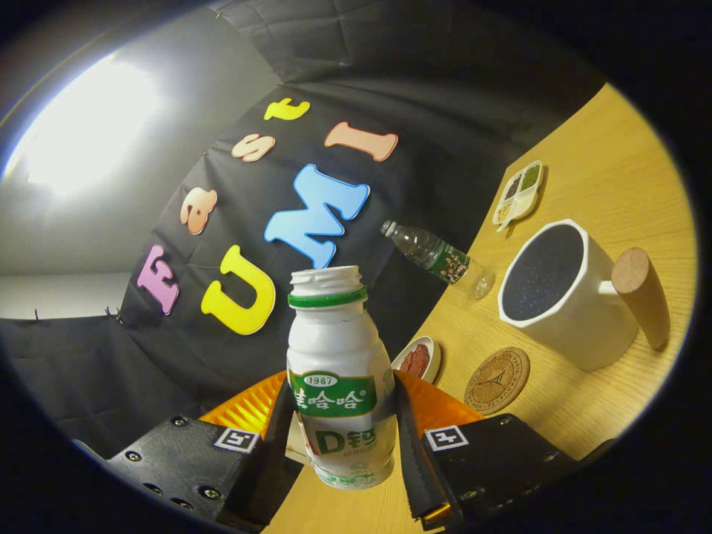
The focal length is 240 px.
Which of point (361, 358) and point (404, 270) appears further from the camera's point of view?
point (404, 270)

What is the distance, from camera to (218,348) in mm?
765

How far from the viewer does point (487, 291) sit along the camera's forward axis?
0.35 metres

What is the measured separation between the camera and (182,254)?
85.1 centimetres

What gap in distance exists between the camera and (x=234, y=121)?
2.927 ft

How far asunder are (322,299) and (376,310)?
2.067 ft

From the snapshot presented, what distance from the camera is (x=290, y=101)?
84.4 centimetres

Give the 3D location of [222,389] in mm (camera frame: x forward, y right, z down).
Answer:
(732, -522, 543)

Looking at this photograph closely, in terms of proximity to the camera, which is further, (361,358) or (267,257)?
(267,257)

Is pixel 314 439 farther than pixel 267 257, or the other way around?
pixel 267 257

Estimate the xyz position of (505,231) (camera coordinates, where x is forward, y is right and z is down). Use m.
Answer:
(0.430, 0.308, -0.088)

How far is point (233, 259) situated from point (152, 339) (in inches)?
26.49

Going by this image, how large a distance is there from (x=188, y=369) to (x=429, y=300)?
996 mm

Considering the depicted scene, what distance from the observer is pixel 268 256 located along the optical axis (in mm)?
786

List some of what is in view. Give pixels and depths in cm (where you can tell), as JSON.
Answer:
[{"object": "small white bottle", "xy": [340, 371], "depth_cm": 9.6}, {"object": "clear plastic water bottle", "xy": [436, 256]}, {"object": "wooden table", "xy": [607, 170]}, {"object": "divided white tray", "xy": [519, 193], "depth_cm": 42.5}, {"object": "white cup", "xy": [566, 297]}, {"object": "round cork coaster", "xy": [497, 380], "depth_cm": 18.9}]

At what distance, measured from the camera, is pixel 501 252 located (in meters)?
0.40

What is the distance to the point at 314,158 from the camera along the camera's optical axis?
80.2cm

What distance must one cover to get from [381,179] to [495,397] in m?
0.74
